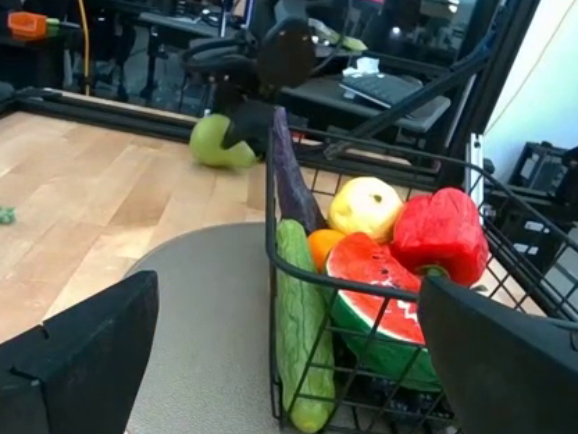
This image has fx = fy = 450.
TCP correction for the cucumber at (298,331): Right 0.02 m; down 0.12 m
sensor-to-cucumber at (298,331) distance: 0.30 m
